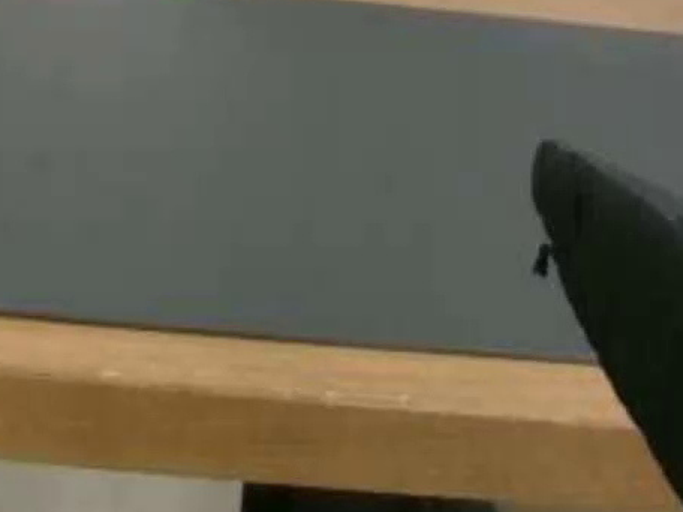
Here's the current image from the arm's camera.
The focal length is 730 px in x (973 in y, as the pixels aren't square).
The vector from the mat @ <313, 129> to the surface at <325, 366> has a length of 14.6 cm.
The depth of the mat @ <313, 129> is 34.8 cm.
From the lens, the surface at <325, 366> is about 21.9 cm away.
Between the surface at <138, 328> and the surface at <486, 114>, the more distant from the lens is the surface at <486, 114>.
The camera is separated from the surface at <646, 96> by 47.5 cm.
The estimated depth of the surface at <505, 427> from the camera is 22.3 cm.
